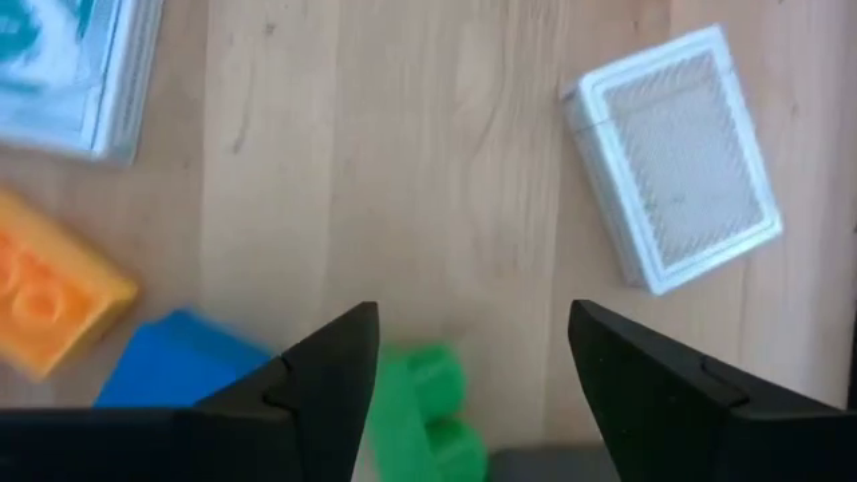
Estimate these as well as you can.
Question: In standard image coordinates, where y grows downward, which of the white card at pixel <676, 154> or the blue block at pixel <181, 362> has the smaller y value?
1) the blue block
2) the white card
Answer: 2)

Question: If the gripper ignored the item closer to the image's bottom edge, which of the white card at pixel <676, 154> or the blue block at pixel <181, 362> would it pick?
1) the white card
2) the blue block
Answer: 1)

Question: Which way should I push the green block at pixel <426, 409> to get it closer to the white card at pixel <676, 154>: right or left, from the camera's view?
1) left
2) right
Answer: 2)

Question: Was the camera aimed too far right to have the orange block at pixel <47, 301> centred?
1) no
2) yes
Answer: 2)

